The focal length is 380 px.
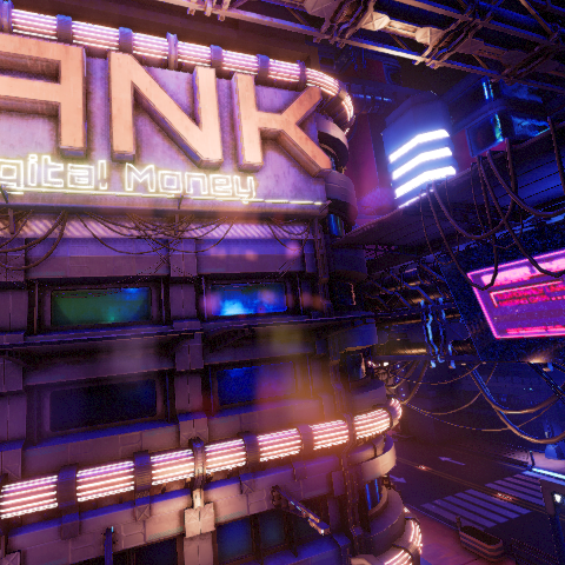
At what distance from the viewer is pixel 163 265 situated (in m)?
12.1

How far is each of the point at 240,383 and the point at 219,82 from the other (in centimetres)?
1062

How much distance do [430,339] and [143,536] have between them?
13526 millimetres

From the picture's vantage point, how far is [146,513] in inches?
417

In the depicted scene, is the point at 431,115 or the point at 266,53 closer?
the point at 266,53

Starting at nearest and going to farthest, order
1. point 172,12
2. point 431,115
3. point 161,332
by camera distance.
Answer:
point 161,332 < point 172,12 < point 431,115

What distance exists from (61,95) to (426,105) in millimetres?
49063

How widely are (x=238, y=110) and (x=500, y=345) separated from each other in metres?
12.5

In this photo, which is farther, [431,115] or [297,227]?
[431,115]

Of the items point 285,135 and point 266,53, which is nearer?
point 285,135

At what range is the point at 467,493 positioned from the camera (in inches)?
1157

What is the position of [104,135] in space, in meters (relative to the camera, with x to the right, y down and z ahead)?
(-5.46, -4.48, 11.03)

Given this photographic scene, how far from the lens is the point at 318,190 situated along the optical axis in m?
13.9

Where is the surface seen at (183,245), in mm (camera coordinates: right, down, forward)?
(-3367, -1253, 12394)

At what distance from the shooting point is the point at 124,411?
1154 cm

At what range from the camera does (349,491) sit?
13088 millimetres

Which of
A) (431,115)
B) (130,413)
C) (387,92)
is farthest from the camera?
(387,92)

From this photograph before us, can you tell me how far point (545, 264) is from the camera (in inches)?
474

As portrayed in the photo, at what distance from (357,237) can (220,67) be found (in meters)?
8.02

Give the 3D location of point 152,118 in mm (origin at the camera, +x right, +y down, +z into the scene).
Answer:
(-4189, -5263, 11661)

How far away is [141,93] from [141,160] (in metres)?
2.00

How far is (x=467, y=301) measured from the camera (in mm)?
14811

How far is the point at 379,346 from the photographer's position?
2147cm
